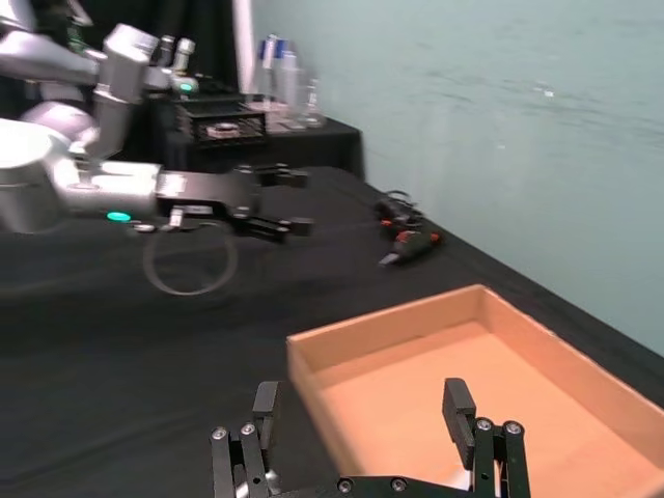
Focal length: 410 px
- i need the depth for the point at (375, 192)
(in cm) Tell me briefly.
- Estimated at 75.7 cm.
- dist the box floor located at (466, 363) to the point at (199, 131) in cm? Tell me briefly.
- Just about 97.2 cm.
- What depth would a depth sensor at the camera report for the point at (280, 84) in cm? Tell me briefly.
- Roughly 138.6 cm.
